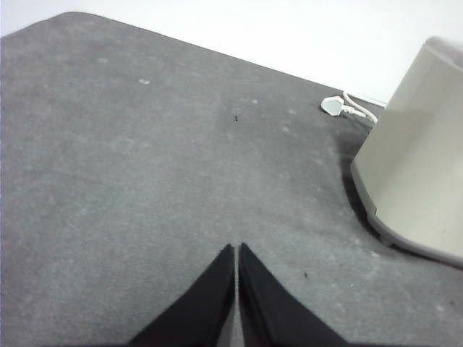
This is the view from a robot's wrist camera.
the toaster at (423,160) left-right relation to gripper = right
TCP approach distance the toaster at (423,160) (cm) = 17.5
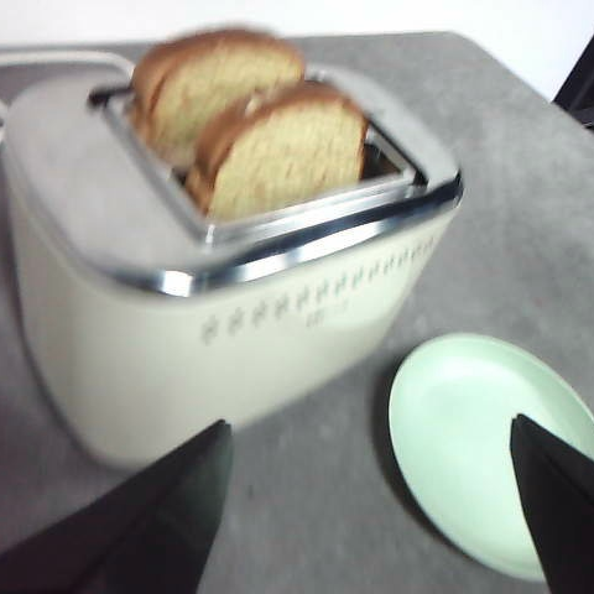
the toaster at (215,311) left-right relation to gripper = left
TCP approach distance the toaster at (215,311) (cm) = 13.8
